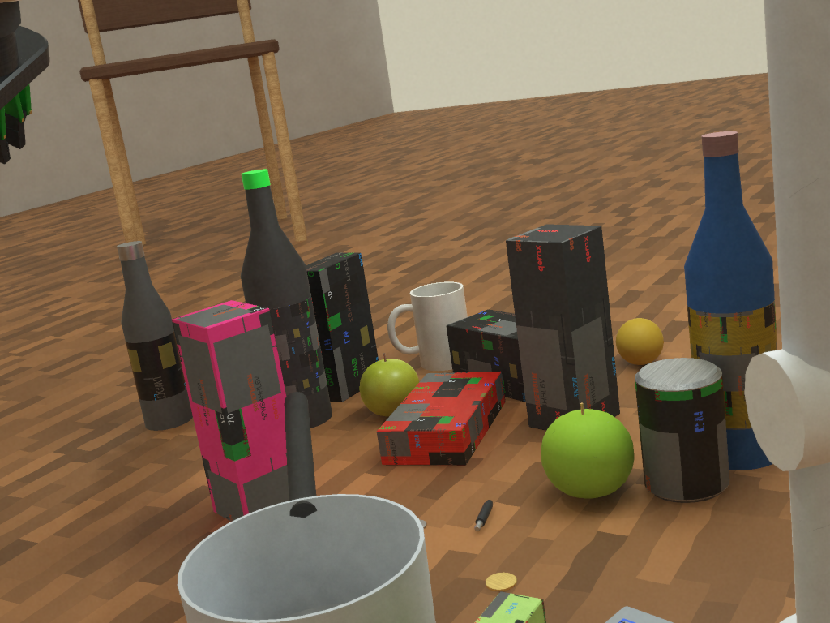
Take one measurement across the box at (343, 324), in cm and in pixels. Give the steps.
Actual size: about 17.7 cm
Opposite edges: (332, 254), (355, 393)
Apparent size = sqrt((355 - 332)^2 + (393 - 254)^2) = 141 px
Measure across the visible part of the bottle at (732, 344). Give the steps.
Actual size: about 30.5 cm
Opposite edges: (721, 132), (739, 470)
Apparent size = sqrt((739 - 721)^2 + (470 - 132)^2) = 338 px
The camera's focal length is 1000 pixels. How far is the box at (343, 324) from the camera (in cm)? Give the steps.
Depth = focal length * actual size / apparent size = 1000 * 17.7 / 141 = 125.5 cm
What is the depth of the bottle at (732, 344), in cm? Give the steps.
Depth = focal length * actual size / apparent size = 1000 * 30.5 / 338 = 90.2 cm
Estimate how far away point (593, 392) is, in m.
1.04
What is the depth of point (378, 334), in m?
1.51
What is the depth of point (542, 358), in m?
1.04
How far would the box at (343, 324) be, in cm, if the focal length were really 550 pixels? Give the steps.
Depth = focal length * actual size / apparent size = 550 * 17.7 / 141 = 69.0 cm
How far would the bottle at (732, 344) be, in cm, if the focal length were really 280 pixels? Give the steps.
Depth = focal length * actual size / apparent size = 280 * 30.5 / 338 = 25.3 cm
